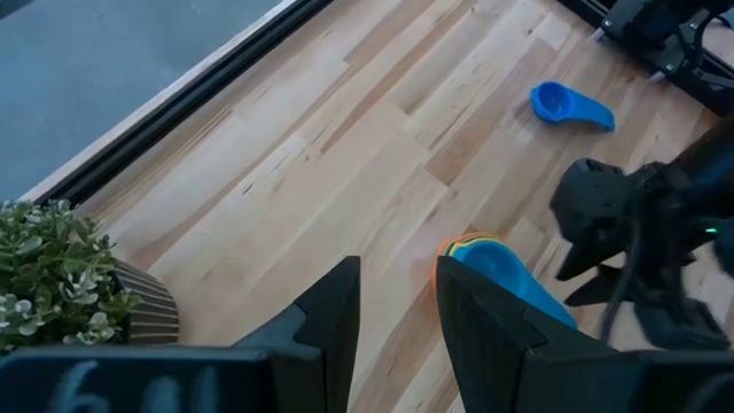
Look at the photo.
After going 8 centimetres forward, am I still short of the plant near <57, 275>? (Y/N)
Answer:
N
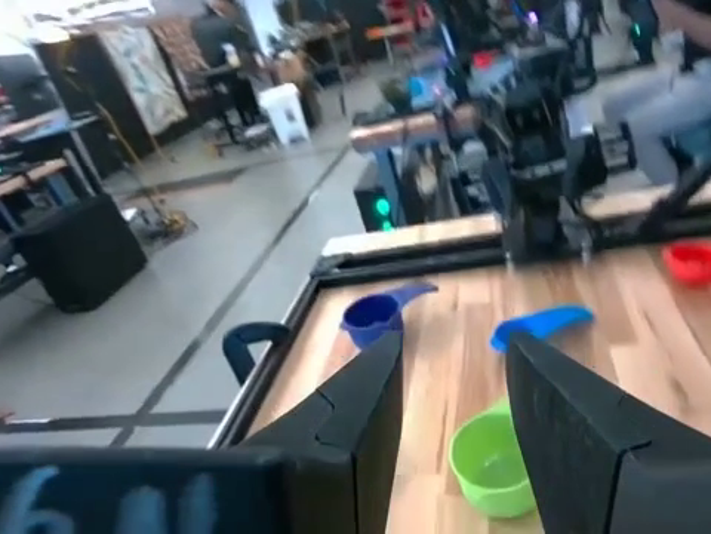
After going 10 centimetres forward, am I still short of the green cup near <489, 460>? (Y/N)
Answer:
Y
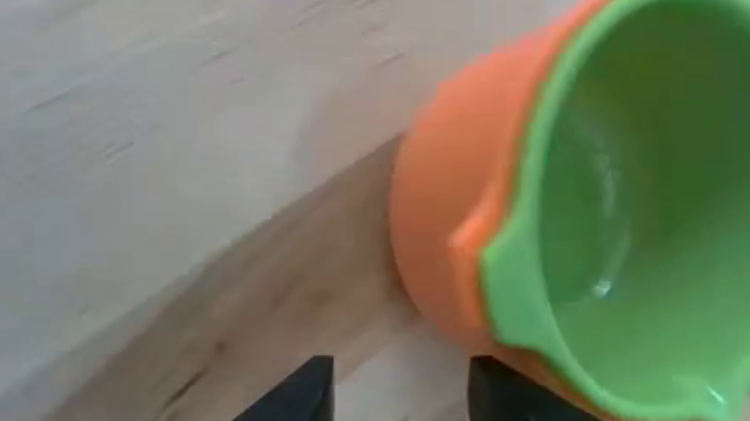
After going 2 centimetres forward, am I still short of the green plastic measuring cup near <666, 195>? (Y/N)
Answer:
Y
